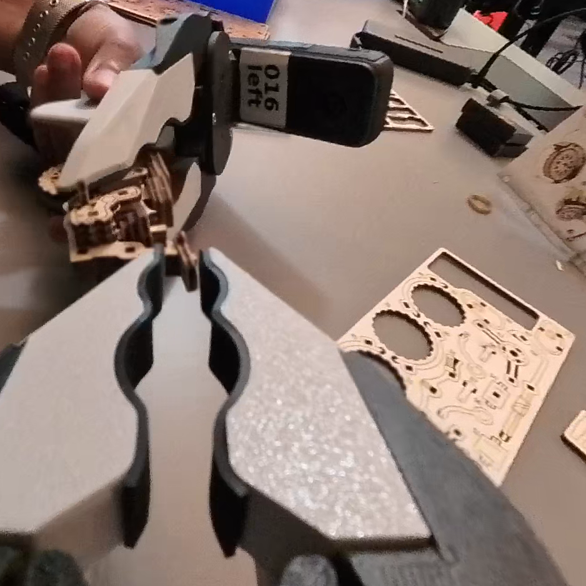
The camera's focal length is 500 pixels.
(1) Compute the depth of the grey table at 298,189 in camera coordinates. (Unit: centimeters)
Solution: It's about 35.9 centimeters away.
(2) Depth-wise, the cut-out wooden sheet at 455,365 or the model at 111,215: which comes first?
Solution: The model.
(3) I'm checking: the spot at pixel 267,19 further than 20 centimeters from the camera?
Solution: Yes
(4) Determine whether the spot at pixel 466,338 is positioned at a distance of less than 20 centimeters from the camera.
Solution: No
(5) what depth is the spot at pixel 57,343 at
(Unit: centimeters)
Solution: Roughly 8.7 centimeters from the viewpoint.
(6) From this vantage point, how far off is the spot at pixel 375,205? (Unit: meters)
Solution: Estimated at 0.379 meters.
